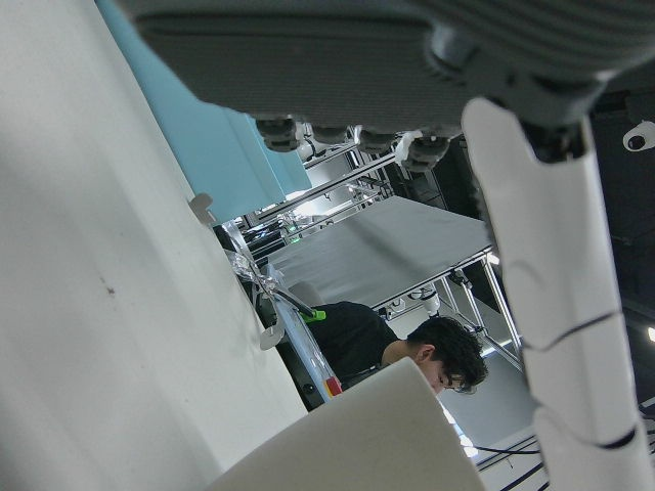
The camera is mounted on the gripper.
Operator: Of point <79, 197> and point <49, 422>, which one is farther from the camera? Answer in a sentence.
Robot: That's point <79, 197>.
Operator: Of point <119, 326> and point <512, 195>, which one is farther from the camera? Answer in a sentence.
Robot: That's point <119, 326>.
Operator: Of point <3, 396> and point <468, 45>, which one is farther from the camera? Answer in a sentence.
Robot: That's point <3, 396>.
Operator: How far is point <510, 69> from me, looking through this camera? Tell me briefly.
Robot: Maybe 2.6 inches.
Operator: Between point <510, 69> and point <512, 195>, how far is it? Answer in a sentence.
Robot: It comes to 0.8 inches.
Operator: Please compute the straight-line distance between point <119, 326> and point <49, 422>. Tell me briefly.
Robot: Best guess: 2.8 inches.
